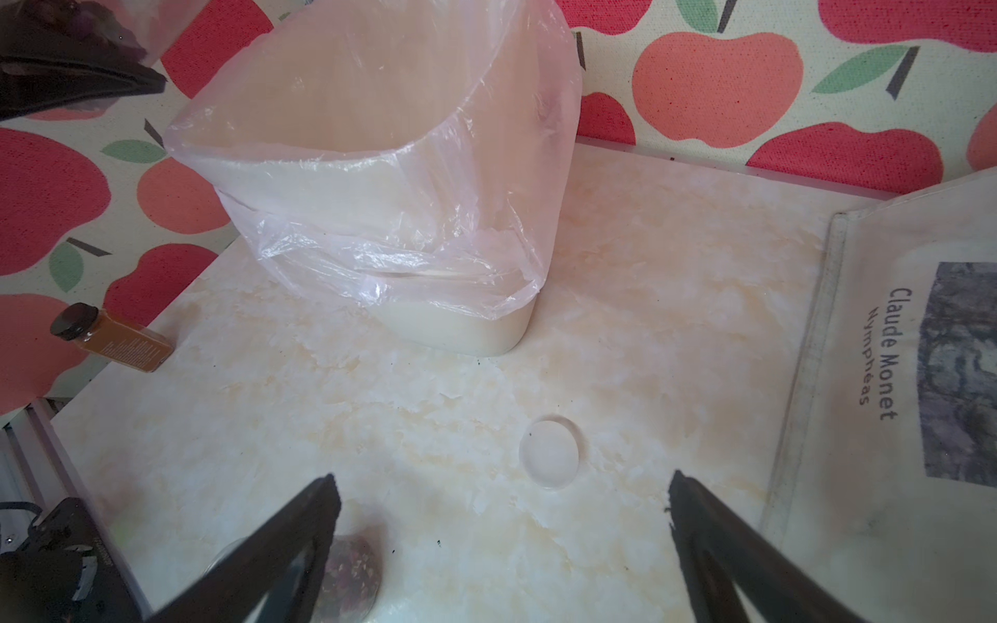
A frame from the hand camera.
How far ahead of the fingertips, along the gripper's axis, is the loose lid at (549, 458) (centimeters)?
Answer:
about 17.1 centimeters
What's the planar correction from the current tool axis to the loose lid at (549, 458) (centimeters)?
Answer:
right 4.3 centimeters, down 18.3 centimeters
